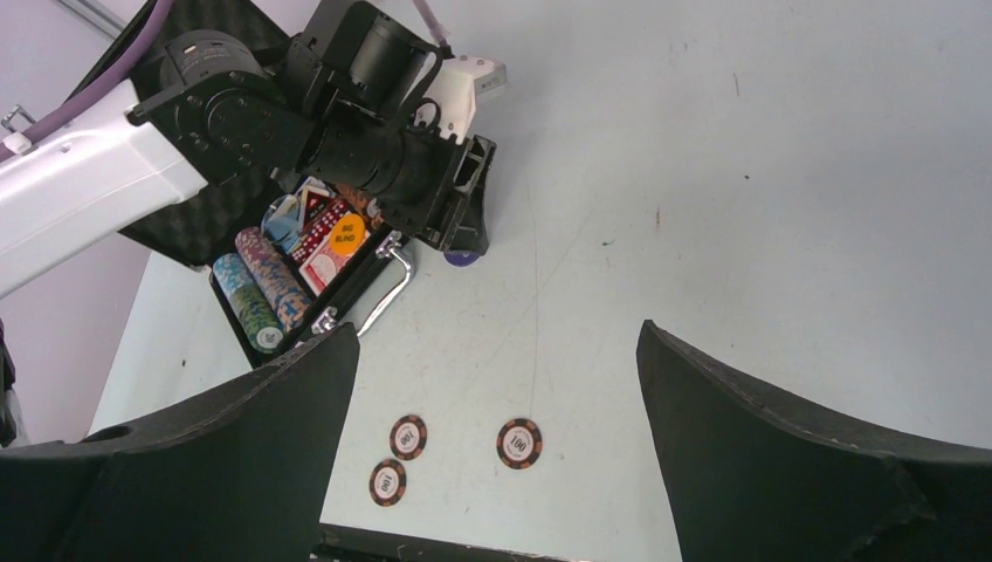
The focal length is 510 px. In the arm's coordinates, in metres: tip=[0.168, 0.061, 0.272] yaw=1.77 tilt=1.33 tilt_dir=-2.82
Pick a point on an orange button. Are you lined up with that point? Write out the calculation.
Orange button: pixel (344, 238)
Spot straight below the gripper: (664, 433)
Offset right in the image ≈ -0.309 m
Offset up in the image ≈ 0.221 m
Image right, in the arm's axes = (cos(yaw), sin(yaw)) = (cos(1.77), sin(1.77)) = (-0.198, 0.980)
Image up, in the arm's axes = (-sin(yaw), cos(yaw)) = (-0.980, -0.198)
Move = offset right × image right + offset up × image up = -0.309 × (-0.198, 0.980) + 0.221 × (-0.980, -0.198) = (-0.155, -0.347) m
New position = tip + move = (0.168, 0.061) + (-0.155, -0.347) = (0.013, -0.286) m
Length of the move = √((-0.155)² + (-0.347)²) = 0.380 m
Lined up (within 0.02 m)? 0.380 ≥ 0.02, so no
